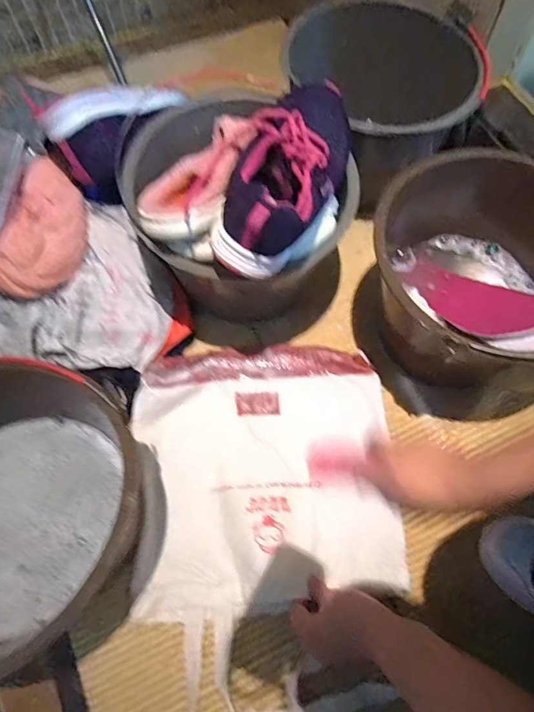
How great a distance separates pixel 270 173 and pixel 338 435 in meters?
0.320

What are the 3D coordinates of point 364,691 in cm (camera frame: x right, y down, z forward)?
(10.3, 35.7, 42.9)

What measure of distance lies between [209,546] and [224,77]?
0.841 meters

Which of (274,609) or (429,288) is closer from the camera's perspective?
(274,609)

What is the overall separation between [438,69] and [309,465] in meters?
0.613

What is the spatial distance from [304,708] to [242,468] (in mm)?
263

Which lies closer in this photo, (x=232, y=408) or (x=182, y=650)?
(x=182, y=650)

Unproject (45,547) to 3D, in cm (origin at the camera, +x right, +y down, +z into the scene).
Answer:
(-22.3, 19.5, 43.2)

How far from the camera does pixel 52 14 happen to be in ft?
2.883

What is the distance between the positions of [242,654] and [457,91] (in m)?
0.822

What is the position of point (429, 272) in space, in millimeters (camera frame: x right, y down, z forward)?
(224, -111, 611)

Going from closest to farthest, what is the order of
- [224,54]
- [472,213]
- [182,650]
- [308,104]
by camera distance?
[182,650]
[308,104]
[472,213]
[224,54]

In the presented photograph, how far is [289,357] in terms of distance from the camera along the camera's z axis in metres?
0.616

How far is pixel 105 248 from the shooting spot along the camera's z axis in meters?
0.586

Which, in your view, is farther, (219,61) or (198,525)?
(219,61)

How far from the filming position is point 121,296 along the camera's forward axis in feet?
1.899

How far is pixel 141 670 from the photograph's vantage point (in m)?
0.451

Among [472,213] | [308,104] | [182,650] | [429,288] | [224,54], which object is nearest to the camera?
[182,650]

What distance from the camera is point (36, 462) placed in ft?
1.542

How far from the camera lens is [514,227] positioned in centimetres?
64.9

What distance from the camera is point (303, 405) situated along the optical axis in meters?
0.590

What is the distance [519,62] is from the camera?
0.690 m

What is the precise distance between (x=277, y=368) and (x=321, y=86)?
33.9cm
